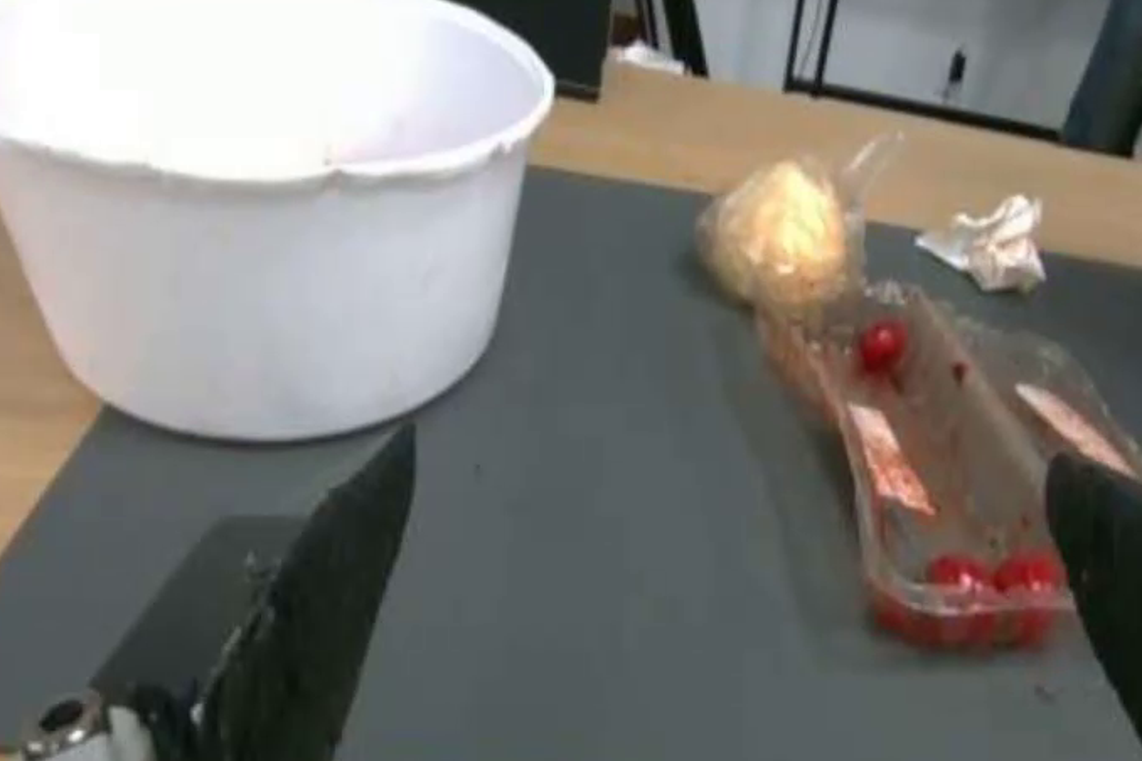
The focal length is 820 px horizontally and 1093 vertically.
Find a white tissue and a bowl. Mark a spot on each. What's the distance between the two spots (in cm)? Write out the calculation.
White tissue: at (994, 250), depth: about 53.7 cm
Bowl: at (246, 258), depth: about 27.0 cm
Difference across the image: about 35.9 cm
Depth difference = 53.7 - 27.0 = 26.7 cm
Distance = sqrt(difference across the image^2 + depth difference^2) = sqrt(35.9^2 + 26.7^2) = 44.7 cm
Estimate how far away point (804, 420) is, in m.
0.394
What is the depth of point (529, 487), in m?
0.328
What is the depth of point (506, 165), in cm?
32.2
